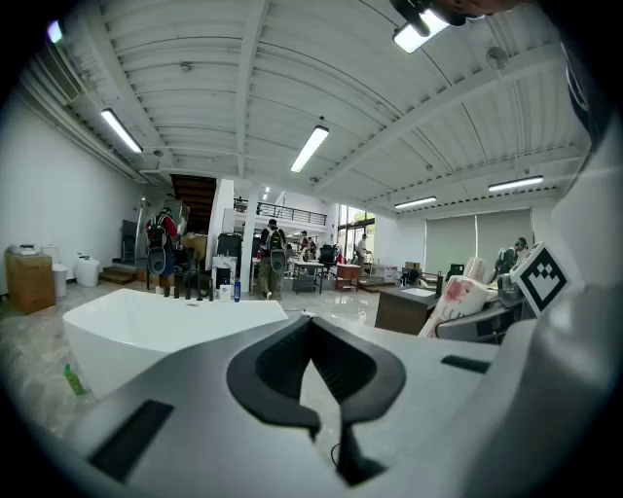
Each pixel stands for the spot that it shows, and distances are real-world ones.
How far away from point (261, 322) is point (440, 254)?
18.503 ft

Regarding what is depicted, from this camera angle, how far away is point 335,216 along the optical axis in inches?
223.31

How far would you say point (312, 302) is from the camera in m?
2.996

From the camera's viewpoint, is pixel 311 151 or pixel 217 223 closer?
pixel 311 151

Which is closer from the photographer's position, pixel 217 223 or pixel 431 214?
pixel 217 223

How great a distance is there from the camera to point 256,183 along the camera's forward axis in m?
3.202

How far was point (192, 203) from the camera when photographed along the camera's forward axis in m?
3.576

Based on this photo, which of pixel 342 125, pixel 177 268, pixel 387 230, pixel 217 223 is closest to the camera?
pixel 342 125

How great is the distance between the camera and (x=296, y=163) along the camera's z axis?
230.1 centimetres

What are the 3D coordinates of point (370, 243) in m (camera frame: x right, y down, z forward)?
(2.276, -0.080, 5.249)

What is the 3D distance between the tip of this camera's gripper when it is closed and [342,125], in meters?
2.411

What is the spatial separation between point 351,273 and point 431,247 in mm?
3138

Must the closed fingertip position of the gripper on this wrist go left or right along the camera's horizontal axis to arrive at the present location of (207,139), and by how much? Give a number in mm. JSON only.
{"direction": "left", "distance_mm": 1784}

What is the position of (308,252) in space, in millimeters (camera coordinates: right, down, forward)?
(-53, 206, 4506)

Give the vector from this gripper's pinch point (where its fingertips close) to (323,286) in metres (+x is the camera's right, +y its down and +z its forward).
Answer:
(0.396, 1.134, 4.036)

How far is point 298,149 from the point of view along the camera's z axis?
7.651 ft

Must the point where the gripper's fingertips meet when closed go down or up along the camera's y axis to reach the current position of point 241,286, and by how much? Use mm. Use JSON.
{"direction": "down", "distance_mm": 882}

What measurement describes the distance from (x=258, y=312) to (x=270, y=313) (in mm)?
91

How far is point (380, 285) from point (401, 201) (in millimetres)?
2773

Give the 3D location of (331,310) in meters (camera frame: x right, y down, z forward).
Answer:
(0.404, 1.218, 2.576)

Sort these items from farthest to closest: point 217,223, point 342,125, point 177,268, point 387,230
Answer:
point 387,230, point 217,223, point 177,268, point 342,125

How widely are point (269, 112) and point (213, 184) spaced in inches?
105.83

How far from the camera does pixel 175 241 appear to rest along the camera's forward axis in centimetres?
255.4

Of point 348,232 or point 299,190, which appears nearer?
point 299,190

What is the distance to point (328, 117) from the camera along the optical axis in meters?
1.569

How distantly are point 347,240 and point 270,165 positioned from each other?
3.826 metres

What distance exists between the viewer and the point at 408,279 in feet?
6.797
